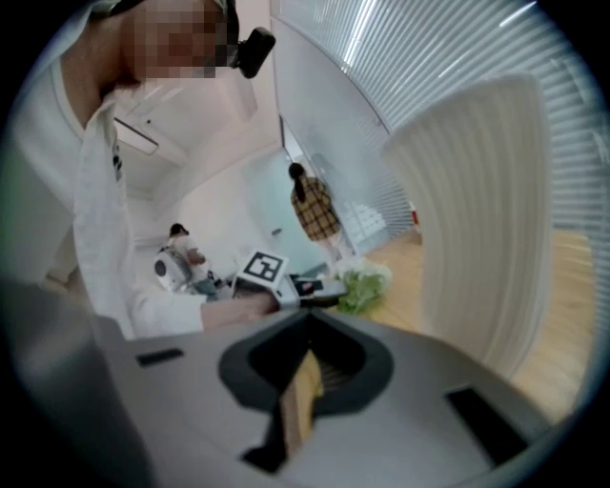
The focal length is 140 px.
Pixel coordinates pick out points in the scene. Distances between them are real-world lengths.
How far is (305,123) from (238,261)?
2.23m

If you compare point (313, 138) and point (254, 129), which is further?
point (254, 129)

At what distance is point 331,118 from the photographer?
2.329ft

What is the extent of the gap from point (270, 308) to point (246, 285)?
0.06 m

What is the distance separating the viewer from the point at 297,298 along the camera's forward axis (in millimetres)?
197

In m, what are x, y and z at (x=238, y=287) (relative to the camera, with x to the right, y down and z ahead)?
(-0.115, 0.077, 0.218)

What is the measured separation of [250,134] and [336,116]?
2330mm

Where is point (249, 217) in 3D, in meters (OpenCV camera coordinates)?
(-0.983, -0.381, 2.284)

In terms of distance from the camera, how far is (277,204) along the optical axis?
7.460ft

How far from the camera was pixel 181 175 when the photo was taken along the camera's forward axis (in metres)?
2.18

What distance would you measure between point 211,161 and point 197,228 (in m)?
1.27

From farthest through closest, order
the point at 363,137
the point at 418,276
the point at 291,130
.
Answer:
1. the point at 291,130
2. the point at 363,137
3. the point at 418,276

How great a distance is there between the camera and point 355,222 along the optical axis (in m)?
1.19

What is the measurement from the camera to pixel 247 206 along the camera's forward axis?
2264mm

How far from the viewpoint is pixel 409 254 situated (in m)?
0.39

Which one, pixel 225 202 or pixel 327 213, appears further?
pixel 225 202

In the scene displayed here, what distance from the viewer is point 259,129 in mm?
2199
